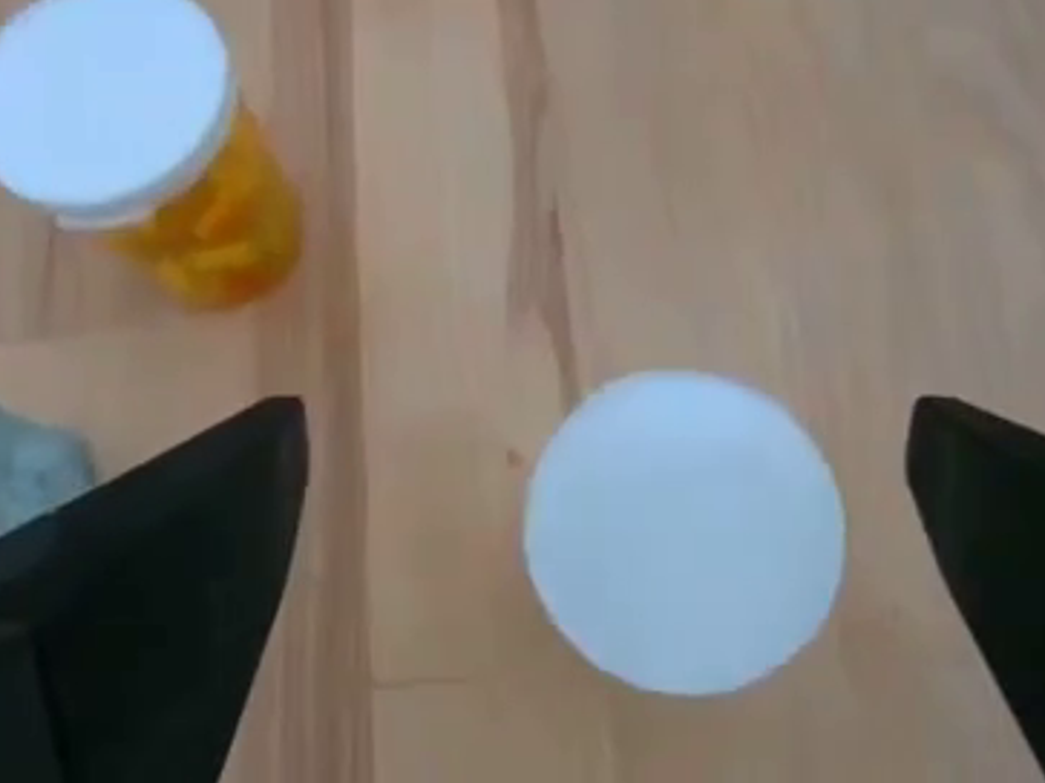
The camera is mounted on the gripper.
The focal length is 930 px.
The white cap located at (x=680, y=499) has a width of 4.3 cm.
